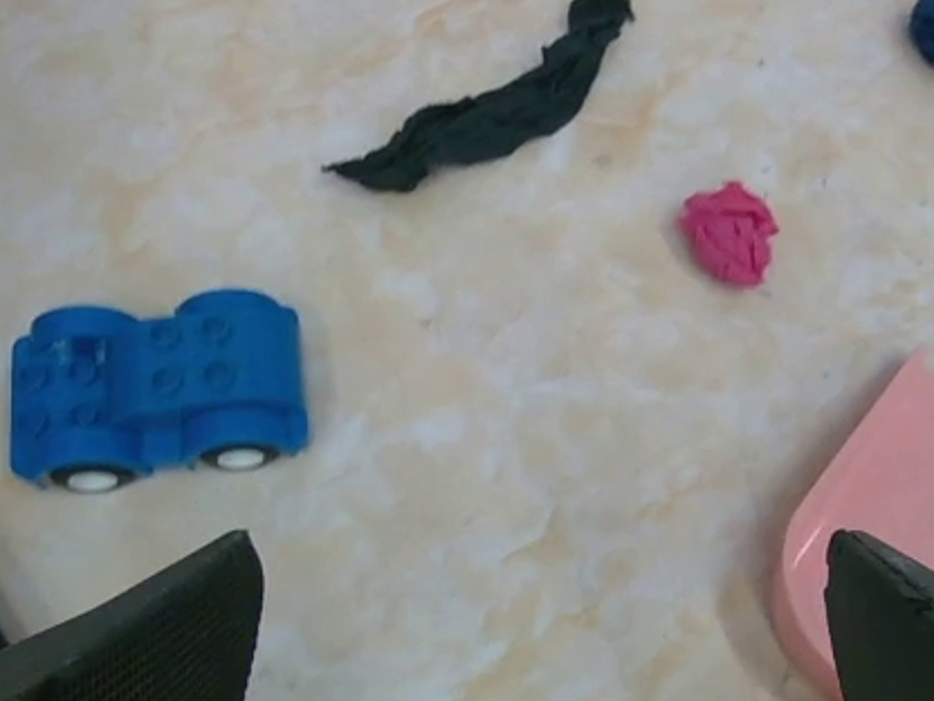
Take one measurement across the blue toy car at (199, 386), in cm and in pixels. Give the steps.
Actual span ≈ 9.4 cm
Endpoints: (12, 408), (302, 375)
Span in the image = √((302 - 12)² + (408 - 375)²) = 292 px
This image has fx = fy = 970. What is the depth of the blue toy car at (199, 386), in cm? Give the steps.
Distance from the camera = focal length × actual span / span in the image = 970 × 9.4 / 292 = 31.2 cm
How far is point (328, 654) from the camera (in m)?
0.32
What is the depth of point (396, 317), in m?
0.36
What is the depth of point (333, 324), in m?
0.36
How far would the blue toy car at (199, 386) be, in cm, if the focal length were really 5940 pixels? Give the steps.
Distance from the camera = focal length × actual span / span in the image = 5940 × 9.4 / 292 = 191.2 cm
